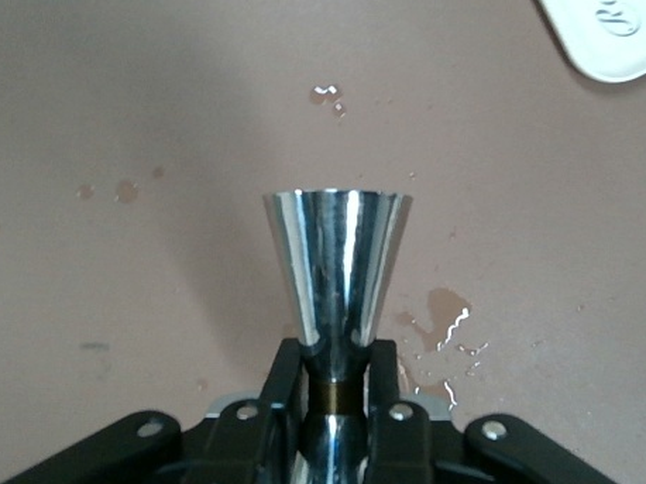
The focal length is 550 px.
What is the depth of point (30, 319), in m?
0.373
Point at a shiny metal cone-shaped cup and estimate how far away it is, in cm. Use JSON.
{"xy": [336, 236], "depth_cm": 13.8}
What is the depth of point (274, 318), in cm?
37.4
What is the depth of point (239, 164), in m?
0.381
